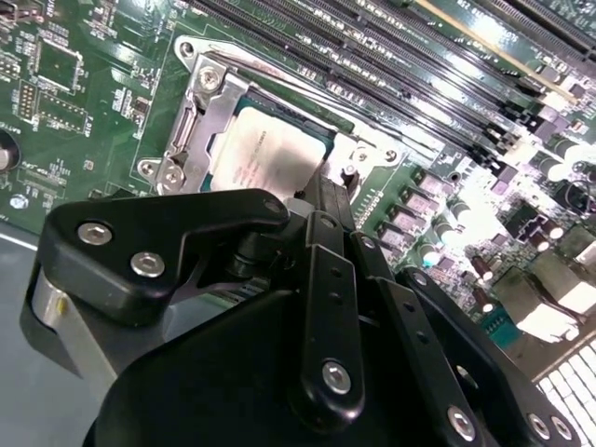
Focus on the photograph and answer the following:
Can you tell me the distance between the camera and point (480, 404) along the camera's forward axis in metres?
0.09

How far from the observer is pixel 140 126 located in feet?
0.52

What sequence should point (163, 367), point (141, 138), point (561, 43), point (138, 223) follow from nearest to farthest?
point (163, 367), point (138, 223), point (561, 43), point (141, 138)

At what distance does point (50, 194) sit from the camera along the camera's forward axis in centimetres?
17.7

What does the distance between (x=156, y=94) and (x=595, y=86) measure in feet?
0.58

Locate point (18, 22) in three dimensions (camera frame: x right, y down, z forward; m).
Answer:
(-0.107, -0.076, 0.141)

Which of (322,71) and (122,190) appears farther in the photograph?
(122,190)

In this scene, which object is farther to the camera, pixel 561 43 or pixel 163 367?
pixel 561 43

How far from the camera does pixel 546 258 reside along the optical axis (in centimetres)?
18.2

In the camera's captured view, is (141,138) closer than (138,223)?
No

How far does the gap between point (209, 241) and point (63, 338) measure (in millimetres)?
38

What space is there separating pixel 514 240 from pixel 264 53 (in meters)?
0.15

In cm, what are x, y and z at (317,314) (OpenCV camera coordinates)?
(0.4, 2.0, 7.7)

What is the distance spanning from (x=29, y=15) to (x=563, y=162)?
0.729 feet

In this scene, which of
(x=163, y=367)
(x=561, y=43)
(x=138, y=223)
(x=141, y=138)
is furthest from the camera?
(x=141, y=138)

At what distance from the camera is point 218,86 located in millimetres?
145

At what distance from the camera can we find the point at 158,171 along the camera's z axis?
0.547ft

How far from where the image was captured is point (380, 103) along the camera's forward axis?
0.15 metres

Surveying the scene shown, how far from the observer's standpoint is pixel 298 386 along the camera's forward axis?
0.204 ft

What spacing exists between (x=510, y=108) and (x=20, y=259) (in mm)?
231

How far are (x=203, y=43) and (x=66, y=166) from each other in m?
0.09

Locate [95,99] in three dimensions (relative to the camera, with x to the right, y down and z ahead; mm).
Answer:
(-85, -51, 154)

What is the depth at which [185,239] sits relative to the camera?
87 mm
